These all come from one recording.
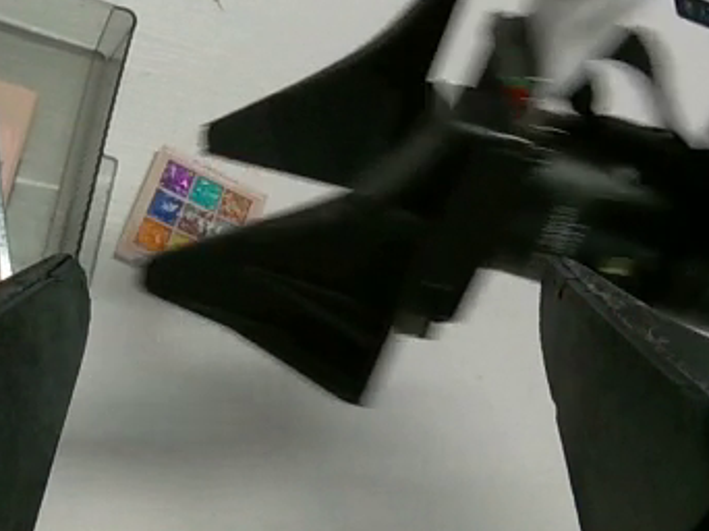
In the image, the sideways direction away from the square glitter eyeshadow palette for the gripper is right.
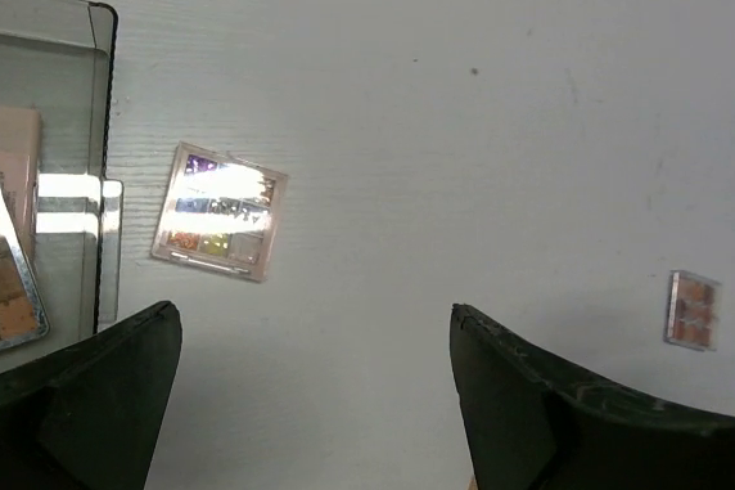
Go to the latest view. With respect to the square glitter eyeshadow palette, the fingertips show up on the right side of the frame.
